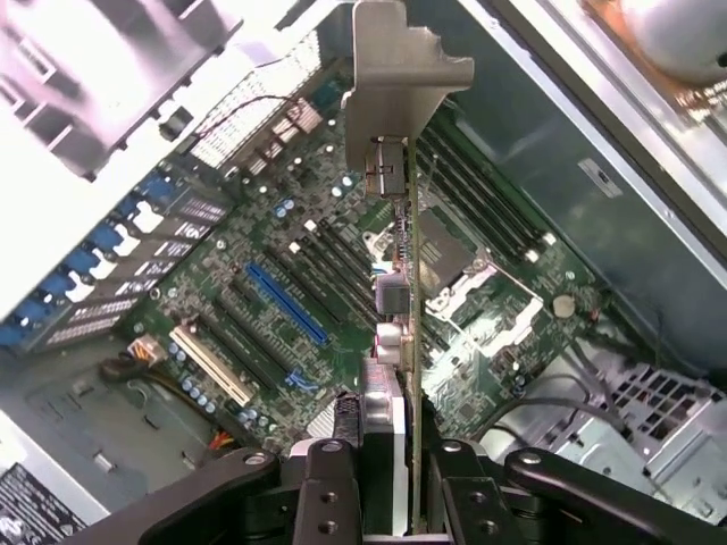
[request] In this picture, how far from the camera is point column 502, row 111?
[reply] Around 0.296 m.
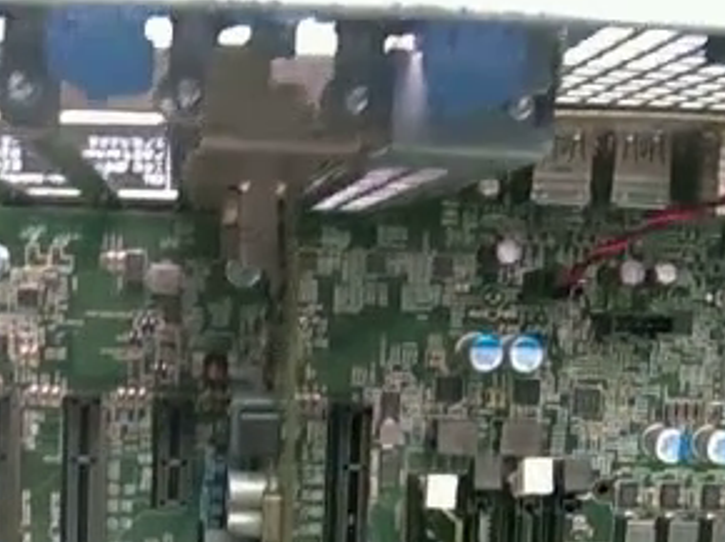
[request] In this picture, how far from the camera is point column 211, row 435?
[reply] Around 0.227 m.
